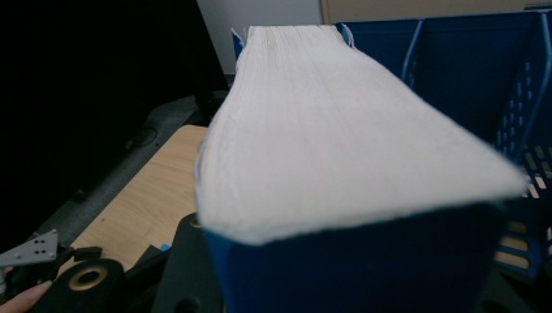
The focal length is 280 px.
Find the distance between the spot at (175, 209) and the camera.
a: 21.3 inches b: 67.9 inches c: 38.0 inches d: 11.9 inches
a
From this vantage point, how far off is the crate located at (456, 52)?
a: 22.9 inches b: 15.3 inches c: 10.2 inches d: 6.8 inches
c
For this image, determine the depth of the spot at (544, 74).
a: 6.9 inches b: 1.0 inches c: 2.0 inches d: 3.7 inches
a
